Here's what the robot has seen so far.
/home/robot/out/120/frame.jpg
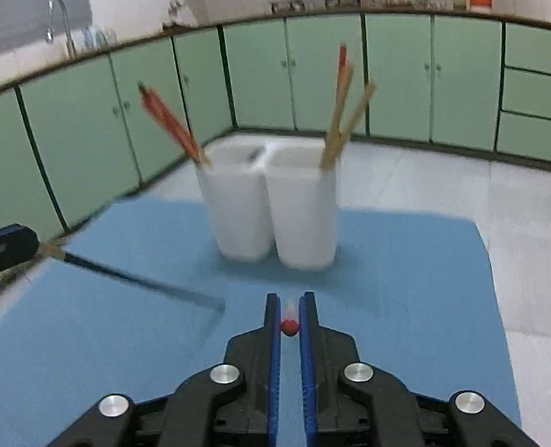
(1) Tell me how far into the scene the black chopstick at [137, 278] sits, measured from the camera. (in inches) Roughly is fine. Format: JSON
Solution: {"answer_in": 16}
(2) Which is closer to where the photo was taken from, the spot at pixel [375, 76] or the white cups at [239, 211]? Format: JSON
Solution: {"answer": "white cups at [239, 211]"}
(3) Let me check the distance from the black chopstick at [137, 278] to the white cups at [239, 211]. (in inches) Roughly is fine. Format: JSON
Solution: {"answer_in": 6}
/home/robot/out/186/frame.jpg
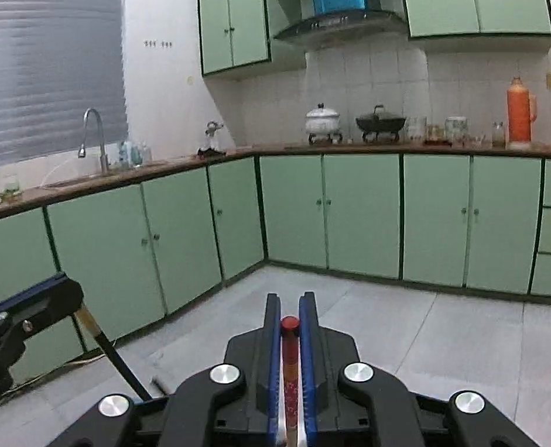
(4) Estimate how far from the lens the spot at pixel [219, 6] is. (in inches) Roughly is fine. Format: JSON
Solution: {"answer_in": 89}
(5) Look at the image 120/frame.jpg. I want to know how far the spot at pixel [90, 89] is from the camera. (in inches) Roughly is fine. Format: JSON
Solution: {"answer_in": 56}
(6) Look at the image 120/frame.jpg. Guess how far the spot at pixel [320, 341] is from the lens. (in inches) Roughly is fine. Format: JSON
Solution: {"answer_in": 4}
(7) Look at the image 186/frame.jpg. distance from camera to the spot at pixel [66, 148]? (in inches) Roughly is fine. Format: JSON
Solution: {"answer_in": 69}
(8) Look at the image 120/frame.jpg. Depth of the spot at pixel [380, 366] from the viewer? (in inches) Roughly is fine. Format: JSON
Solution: {"answer_in": 11}
